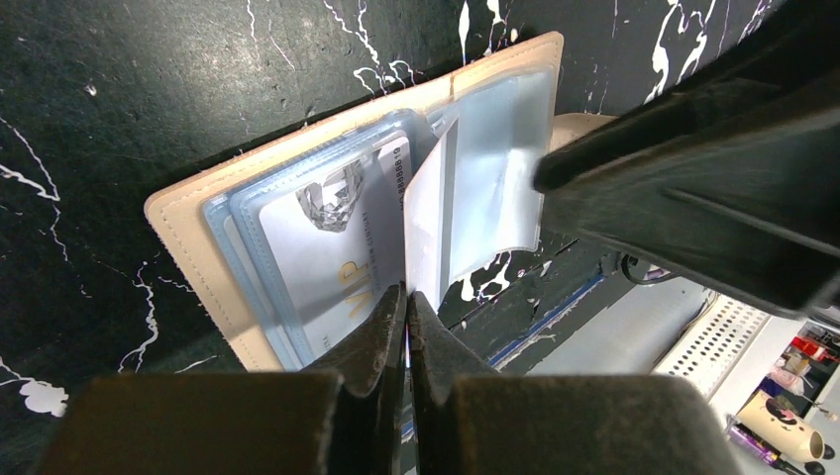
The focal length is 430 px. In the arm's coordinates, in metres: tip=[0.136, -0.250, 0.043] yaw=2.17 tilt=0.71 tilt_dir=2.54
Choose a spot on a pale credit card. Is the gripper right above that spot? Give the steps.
Pale credit card: pixel (331, 223)
Spot straight below the gripper: (374, 264)
Gap right in the picture ≈ -0.016 m
Gap up in the picture ≈ 0.025 m
Picture right, in the arm's axes = (cos(yaw), sin(yaw)) = (cos(2.17), sin(2.17)) = (-0.564, 0.826)
Picture up, in the arm's axes = (-sin(yaw), cos(yaw)) = (-0.826, -0.564)
Move = gap right × picture right + gap up × picture up = -0.016 × (-0.564, 0.826) + 0.025 × (-0.826, -0.564) = (-0.012, -0.027) m
New position = tip + move = (0.136, -0.250) + (-0.012, -0.027) = (0.124, -0.277) m
Length of the move = √((-0.012)² + (-0.027)²) = 0.030 m
Lined up (within 0.02 m)? 0.030 ≥ 0.02, so no
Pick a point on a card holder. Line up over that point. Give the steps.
Card holder: pixel (479, 94)
Spot straight below the gripper: (374, 264)
Gap right in the picture ≈ 0.052 m
Gap up in the picture ≈ 0.053 m
Picture right, in the arm's axes = (cos(yaw), sin(yaw)) = (cos(2.17), sin(2.17)) = (-0.564, 0.826)
Picture up, in the arm's axes = (-sin(yaw), cos(yaw)) = (-0.826, -0.564)
Move = gap right × picture right + gap up × picture up = 0.052 × (-0.564, 0.826) + 0.053 × (-0.826, -0.564) = (-0.073, 0.013) m
New position = tip + move = (0.136, -0.250) + (-0.073, 0.013) = (0.063, -0.237) m
Length of the move = √((-0.073)² + 0.013²) = 0.074 m
Lined up before moving (within 0.02 m)? 0.074 ≥ 0.02, so no
